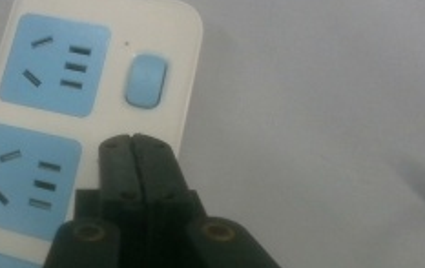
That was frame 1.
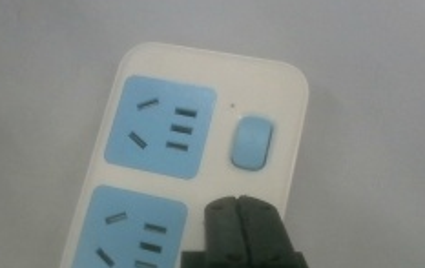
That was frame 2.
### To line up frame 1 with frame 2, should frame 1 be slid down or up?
down

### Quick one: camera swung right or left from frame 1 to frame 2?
left

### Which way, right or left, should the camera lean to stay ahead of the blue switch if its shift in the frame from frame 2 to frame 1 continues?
left

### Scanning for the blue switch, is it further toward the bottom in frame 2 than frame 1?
yes

